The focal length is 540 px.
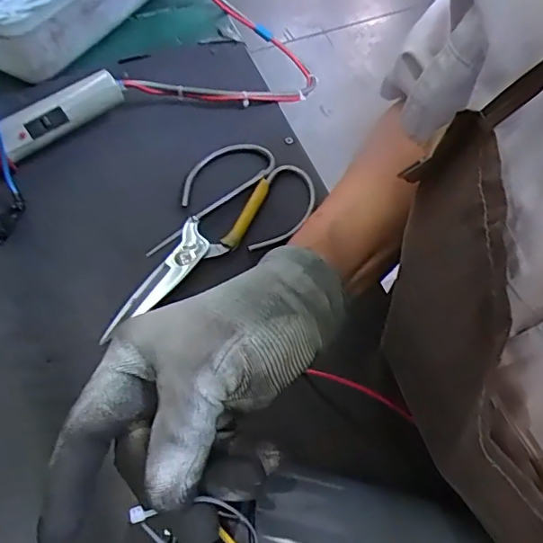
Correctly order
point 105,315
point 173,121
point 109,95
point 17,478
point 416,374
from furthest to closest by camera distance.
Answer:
point 173,121
point 109,95
point 105,315
point 17,478
point 416,374

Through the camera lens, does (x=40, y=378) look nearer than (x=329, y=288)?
No

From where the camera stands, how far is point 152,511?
22.7 centimetres

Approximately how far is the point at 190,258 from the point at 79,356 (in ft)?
0.343

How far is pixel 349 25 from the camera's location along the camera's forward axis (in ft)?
6.834

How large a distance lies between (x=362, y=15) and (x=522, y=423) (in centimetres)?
222.4

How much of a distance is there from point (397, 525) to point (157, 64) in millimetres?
473

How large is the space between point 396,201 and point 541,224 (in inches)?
5.31

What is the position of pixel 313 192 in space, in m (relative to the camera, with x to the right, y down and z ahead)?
(0.034, -0.065, 0.446)

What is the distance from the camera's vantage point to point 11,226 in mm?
421

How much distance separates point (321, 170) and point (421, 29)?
4.834ft

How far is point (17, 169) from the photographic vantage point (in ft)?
1.479

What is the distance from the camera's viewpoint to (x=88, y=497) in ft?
0.767

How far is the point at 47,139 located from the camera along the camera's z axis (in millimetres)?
452

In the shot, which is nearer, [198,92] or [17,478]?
[17,478]

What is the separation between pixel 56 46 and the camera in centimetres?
51.0

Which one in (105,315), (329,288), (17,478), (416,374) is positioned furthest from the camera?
(105,315)

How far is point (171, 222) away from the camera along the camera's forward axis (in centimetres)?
43.2

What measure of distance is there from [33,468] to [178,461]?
0.164 meters

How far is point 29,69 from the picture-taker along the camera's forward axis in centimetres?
50.6

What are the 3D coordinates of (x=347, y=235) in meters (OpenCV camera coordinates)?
(0.041, -0.020, 0.296)

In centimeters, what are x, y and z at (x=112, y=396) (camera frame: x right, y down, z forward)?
(-7.0, 5.5, 24.0)

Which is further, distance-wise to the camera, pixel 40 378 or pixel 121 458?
pixel 40 378
